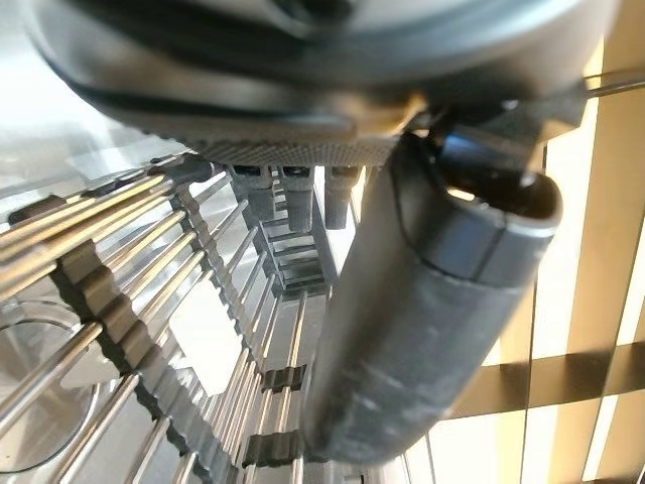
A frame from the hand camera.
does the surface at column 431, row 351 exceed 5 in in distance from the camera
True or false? False.
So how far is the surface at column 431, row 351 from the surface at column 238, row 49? 2.2 in.
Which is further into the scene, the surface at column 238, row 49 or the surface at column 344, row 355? The surface at column 344, row 355.
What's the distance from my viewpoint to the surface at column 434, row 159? 2.1 in.
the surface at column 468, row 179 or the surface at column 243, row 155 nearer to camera The surface at column 468, row 179.
